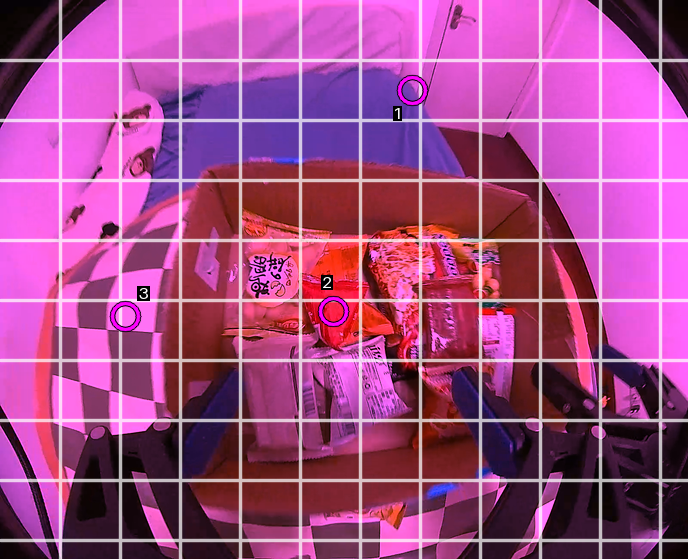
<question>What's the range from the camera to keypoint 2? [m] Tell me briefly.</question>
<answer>I'd estimate 0.203 meters.</answer>
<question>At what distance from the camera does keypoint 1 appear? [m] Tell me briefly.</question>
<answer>1.078 meters from the camera.</answer>
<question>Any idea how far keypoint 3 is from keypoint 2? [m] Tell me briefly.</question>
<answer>0.229 meters</answer>
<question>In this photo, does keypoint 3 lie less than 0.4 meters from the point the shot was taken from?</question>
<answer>yes</answer>
